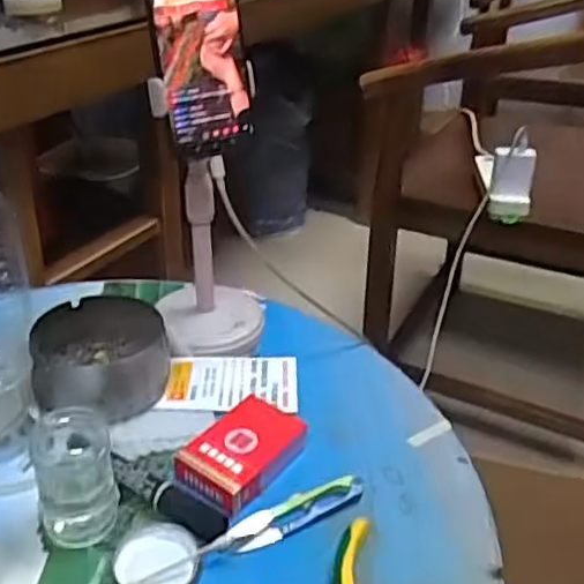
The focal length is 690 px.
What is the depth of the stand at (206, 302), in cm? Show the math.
Endpoints: (187, 163), (255, 347)
Real span ≈ 17.5 cm
Span in the image = √((255 − 187)² + (347 − 163)²) = 196 px
Depth = focal length × real span ÷ span in the image = 690 × 17.5 ÷ 196 = 61.6 cm
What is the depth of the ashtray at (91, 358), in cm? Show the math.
Endpoints: (29, 353), (171, 353)
Real span ≈ 12.0 cm
Span in the image = 171 − 29 = 142 px
Depth = focal length × real span ÷ span in the image = 690 × 12.0 ÷ 142 = 58.3 cm
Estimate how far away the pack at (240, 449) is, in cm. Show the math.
Endpoints: (281, 409), (196, 496)
Real span ≈ 8.9 cm
Span in the image = √((281 − 196)² + (496 − 409)²) = 122 px
Depth = focal length × real span ÷ span in the image = 690 × 8.9 ÷ 122 = 50.3 cm
